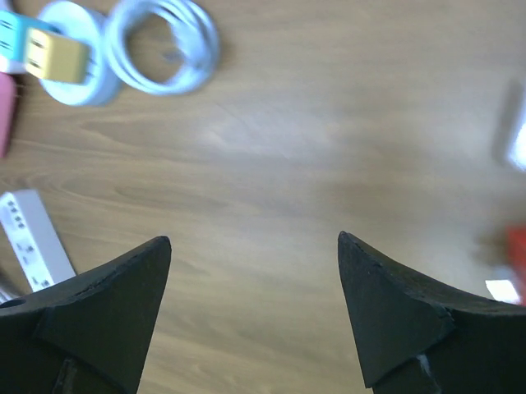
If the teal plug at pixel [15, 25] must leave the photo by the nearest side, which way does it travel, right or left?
Left.

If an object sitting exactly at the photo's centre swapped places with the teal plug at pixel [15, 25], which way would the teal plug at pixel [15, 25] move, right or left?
Right.

